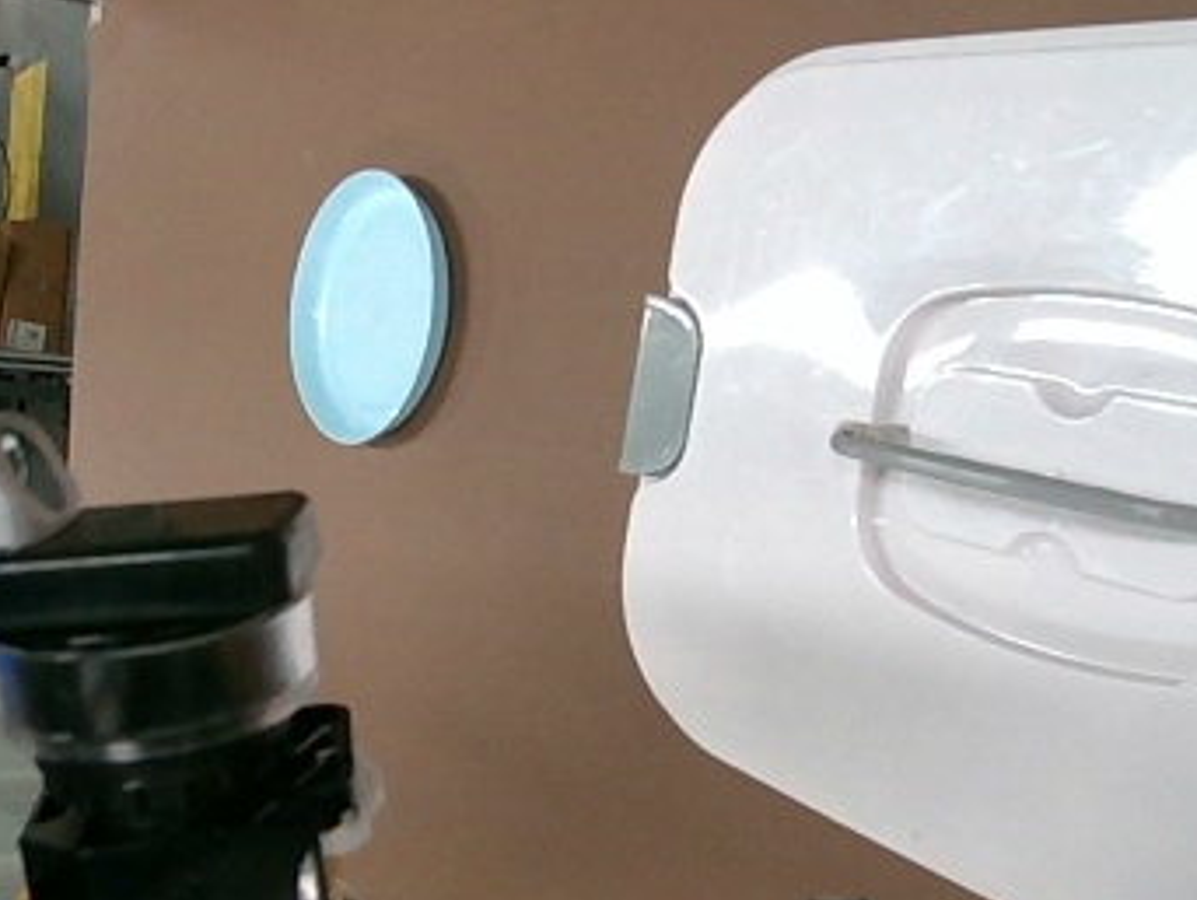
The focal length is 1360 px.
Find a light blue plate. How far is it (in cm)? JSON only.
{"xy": [372, 257], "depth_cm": 96.1}
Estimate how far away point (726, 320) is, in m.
0.482
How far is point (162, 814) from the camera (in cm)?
14.7
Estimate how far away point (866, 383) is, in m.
0.431
